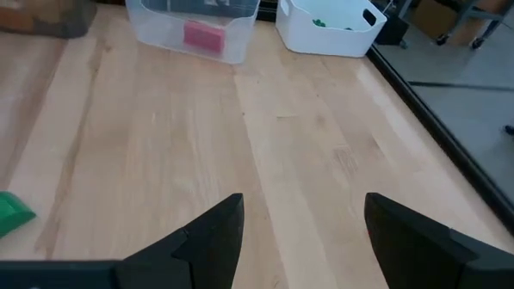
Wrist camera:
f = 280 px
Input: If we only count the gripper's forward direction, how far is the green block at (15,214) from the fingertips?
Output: Estimated 0.088 metres.
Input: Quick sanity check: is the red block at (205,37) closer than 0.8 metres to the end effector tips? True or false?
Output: True.
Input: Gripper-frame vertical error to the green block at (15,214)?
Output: The green block at (15,214) is 0.061 metres down.
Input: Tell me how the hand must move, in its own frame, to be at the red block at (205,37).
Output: It's 0.118 metres to the left, 0.077 metres up and 0.354 metres forward in the gripper's frame.
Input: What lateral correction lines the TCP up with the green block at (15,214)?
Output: Best guess: 0.212 metres to the left.
